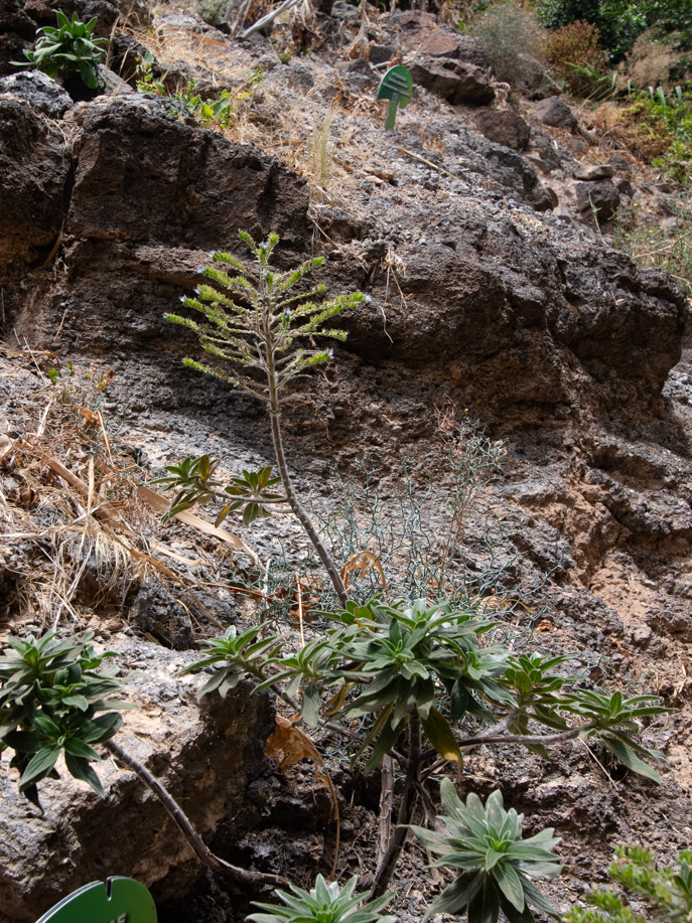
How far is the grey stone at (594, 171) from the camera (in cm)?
710.9
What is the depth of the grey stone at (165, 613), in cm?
208.2
